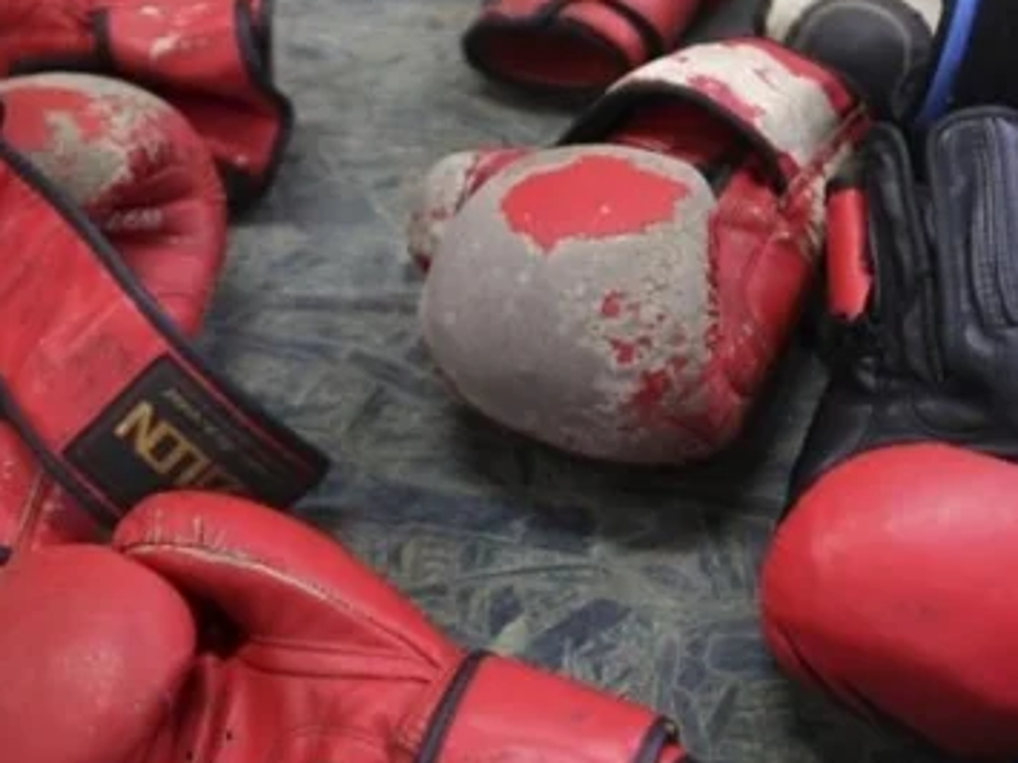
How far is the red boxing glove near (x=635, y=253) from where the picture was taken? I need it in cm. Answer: Roughly 115.2 cm.
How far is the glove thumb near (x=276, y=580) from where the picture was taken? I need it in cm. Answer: Roughly 109.3 cm.
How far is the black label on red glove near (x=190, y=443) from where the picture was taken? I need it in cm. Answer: Roughly 115.7 cm.
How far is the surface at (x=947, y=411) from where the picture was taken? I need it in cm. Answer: Roughly 115.5 cm.
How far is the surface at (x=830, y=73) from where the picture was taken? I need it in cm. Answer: Roughly 128.4 cm.
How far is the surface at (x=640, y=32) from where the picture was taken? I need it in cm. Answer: Roughly 135.9 cm.
